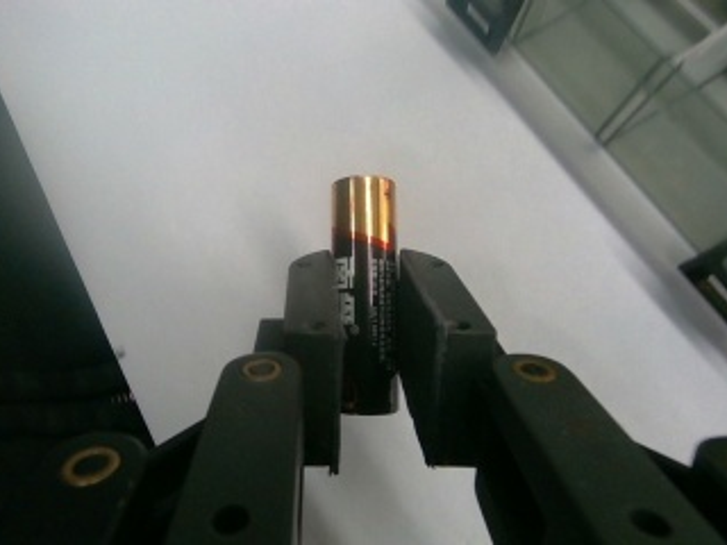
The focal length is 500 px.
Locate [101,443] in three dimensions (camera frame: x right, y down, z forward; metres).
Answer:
(-0.032, 0.021, 0.058)

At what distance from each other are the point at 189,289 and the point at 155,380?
0.031m

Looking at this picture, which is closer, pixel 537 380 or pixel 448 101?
pixel 537 380

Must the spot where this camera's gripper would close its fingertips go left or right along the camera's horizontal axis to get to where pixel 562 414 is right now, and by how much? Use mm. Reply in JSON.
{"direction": "right", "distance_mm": 26}

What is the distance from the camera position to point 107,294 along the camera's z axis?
157 millimetres

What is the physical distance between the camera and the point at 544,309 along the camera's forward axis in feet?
0.521

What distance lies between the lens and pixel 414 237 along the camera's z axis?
0.539ft

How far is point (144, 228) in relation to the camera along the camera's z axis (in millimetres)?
164

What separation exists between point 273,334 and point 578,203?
4.85 inches

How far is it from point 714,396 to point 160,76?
21.2 centimetres

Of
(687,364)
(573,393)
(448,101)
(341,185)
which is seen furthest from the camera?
(448,101)

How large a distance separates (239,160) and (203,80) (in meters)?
0.037

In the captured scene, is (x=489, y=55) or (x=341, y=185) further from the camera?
(x=489, y=55)

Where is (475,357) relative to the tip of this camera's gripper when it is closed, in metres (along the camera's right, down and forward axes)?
(0.018, 0.006, -0.037)

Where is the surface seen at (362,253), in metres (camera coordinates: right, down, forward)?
(0.000, -0.004, 0.096)

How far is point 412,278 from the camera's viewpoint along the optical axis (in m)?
0.093

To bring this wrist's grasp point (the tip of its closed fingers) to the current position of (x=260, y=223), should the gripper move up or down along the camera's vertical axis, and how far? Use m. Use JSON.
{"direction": "up", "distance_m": 0.023}

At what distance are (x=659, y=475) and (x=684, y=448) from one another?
116mm

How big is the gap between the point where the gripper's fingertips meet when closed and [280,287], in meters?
0.053

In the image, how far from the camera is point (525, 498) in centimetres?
6.2

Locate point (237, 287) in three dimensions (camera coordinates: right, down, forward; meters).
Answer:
(-0.042, 0.005, 0.159)

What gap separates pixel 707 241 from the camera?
15.4 centimetres

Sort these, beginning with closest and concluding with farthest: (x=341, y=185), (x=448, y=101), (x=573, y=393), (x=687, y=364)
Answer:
(x=573, y=393), (x=341, y=185), (x=687, y=364), (x=448, y=101)

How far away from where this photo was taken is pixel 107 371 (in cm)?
15.2

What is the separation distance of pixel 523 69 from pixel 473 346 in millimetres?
139

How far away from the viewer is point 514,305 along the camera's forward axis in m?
0.159

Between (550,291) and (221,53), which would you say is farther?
(221,53)
